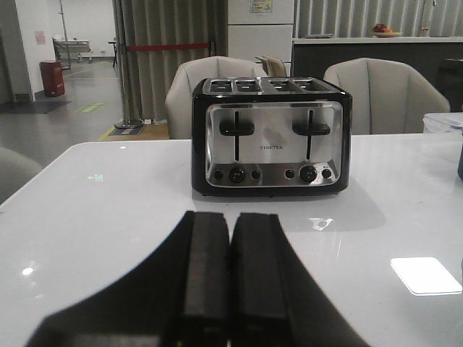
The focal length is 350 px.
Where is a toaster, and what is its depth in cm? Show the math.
Location: (270, 136)
Endpoints: (192, 136), (349, 136)
Apparent size = 349 - 192 = 157 px
Actual size ~ 25.3 cm
Distance from the camera = focal length * actual size / apparent size = 350 * 25.3 / 157 = 56.4 cm
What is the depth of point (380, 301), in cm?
37.2
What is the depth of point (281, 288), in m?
0.080
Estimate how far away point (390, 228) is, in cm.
50.9
